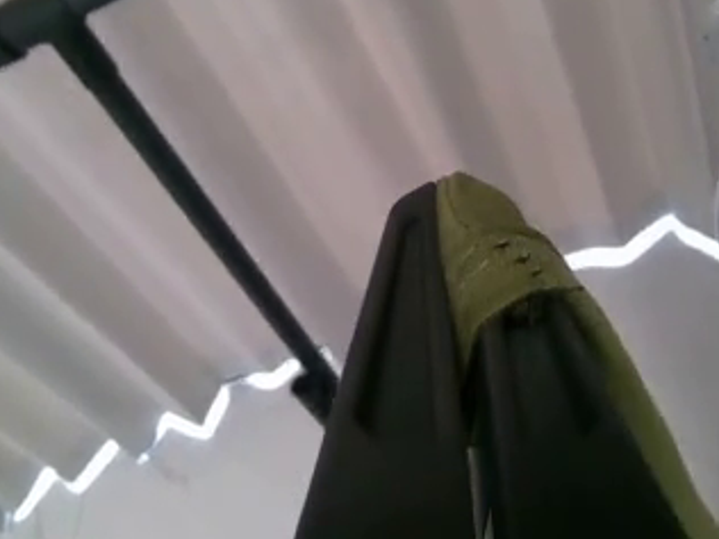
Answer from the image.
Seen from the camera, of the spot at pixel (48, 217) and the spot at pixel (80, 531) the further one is the spot at pixel (80, 531).
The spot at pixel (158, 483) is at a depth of 166 centimeters.
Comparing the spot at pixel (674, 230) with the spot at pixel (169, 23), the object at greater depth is the spot at pixel (674, 230).
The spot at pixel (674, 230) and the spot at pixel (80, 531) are 142 centimeters apart.
